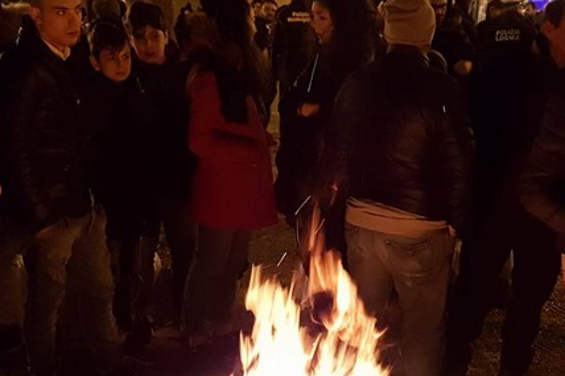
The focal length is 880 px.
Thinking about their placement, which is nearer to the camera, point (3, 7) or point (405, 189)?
point (405, 189)

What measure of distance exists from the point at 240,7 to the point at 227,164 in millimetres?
1065

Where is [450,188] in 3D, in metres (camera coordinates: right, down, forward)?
(0.90, 0.00, 4.70)

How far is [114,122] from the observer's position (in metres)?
6.24

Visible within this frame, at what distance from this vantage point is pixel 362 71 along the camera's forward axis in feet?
15.8

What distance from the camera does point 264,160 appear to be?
6.21 m

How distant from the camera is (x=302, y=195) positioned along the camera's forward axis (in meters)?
6.31

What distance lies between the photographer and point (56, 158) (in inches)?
199

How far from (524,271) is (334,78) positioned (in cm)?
185

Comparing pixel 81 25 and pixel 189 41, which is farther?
pixel 189 41

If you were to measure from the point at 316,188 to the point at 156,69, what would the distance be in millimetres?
1881

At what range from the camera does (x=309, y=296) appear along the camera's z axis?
5718mm

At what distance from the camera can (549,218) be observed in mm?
4016

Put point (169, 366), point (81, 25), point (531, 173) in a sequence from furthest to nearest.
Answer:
1. point (169, 366)
2. point (81, 25)
3. point (531, 173)

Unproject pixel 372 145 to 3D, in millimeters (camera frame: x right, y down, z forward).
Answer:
(482, -221, 4712)

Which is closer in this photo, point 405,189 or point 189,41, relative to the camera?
point 405,189

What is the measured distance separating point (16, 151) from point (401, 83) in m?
2.14

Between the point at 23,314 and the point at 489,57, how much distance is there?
358 cm

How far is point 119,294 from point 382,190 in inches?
115

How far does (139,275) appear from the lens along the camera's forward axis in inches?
275

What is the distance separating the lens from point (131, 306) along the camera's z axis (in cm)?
687

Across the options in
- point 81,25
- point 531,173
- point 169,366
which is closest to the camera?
point 531,173

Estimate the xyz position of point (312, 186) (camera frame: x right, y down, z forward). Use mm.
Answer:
(189, -5, 5614)
